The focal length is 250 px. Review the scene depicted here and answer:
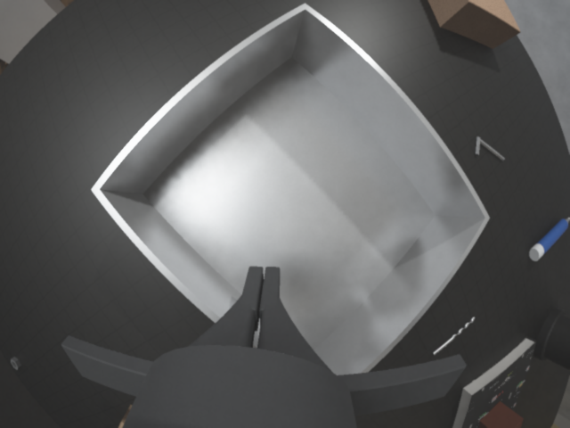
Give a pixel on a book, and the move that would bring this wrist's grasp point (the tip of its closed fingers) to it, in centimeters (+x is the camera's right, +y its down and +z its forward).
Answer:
(494, 386), offset (26.5, 17.8, 5.5)

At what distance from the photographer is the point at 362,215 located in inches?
6.45

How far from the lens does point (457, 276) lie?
18.0 cm

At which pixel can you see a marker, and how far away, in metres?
(549, 240), 0.185 metres

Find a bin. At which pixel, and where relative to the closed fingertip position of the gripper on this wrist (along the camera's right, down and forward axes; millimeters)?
(299, 191), offset (19, -46, 36)

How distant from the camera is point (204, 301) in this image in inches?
4.10

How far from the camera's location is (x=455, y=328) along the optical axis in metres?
0.183

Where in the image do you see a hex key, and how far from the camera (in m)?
(486,146), 0.179 m

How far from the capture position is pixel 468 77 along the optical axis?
179 millimetres

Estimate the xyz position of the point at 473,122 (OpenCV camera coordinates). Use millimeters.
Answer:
(177, -86, 180)

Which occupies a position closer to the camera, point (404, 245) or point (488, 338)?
point (404, 245)

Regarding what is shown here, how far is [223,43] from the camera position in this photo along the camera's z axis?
152mm

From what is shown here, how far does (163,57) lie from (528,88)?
0.428 metres

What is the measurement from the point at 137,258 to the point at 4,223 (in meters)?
0.166

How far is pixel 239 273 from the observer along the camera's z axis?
155 millimetres

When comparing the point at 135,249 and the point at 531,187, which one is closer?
the point at 135,249

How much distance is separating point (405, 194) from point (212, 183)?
0.134 metres

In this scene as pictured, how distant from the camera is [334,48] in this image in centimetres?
11.8

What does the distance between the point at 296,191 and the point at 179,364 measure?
128mm

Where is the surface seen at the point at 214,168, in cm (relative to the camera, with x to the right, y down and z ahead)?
(-4.4, -2.8, 15.1)

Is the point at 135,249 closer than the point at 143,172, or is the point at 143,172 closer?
the point at 143,172
